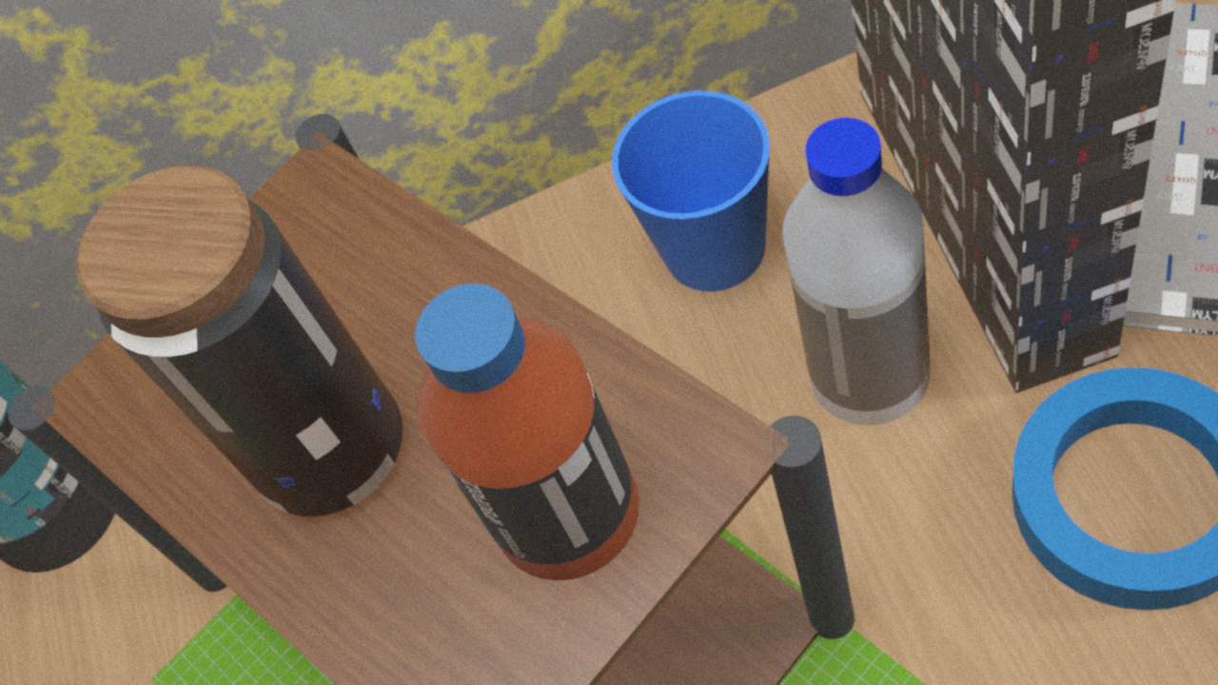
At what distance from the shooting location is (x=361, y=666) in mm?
531

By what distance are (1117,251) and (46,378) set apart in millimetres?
818

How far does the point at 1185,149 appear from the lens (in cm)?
76.7

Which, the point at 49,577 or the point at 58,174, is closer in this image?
the point at 49,577

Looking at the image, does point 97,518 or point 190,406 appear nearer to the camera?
point 190,406

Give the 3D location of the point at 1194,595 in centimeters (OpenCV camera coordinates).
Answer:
(25.6, 11.0, 65.5)

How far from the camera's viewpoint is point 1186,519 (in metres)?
0.683

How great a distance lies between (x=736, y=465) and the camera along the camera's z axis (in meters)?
0.541

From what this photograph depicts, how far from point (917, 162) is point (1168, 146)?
0.131 meters

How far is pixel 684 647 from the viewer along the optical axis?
696mm

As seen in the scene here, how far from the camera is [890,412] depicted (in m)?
0.731

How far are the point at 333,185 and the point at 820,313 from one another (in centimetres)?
22.0

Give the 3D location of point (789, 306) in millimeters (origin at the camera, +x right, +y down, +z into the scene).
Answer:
(94, -19, 785)

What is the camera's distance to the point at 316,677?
0.732 metres

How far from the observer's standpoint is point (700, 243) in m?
0.746

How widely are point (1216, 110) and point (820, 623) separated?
1.131 ft

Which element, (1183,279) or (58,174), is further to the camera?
(58,174)
